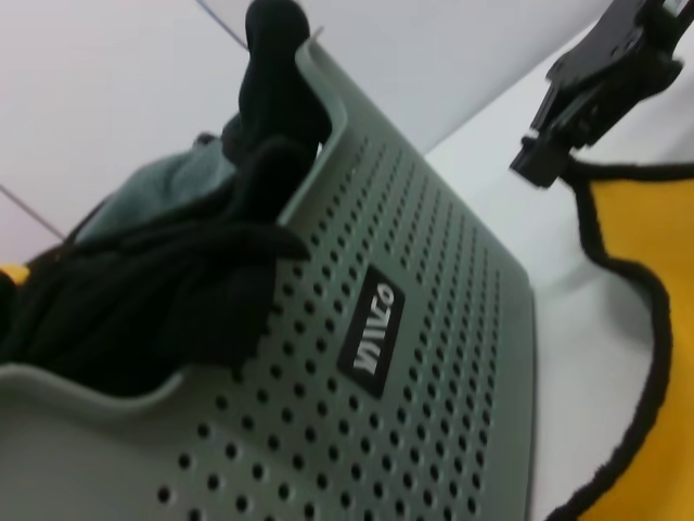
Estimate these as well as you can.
Distance of the box at pixel (434, 358) from the lens? Roughly is fine. Answer in a sentence. In camera coordinates, the box at pixel (434, 358) has a depth of 25cm.
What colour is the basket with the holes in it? Greyish green
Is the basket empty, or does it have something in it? It has a pile of dark items in it, rising above the rim.
How far away from the viewer does the spot at pixel (141, 305) sit? Roughly is fine. Answer in a sentence. The camera sees the spot at pixel (141, 305) at a depth of 16cm.
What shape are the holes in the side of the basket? The holes are small and round.
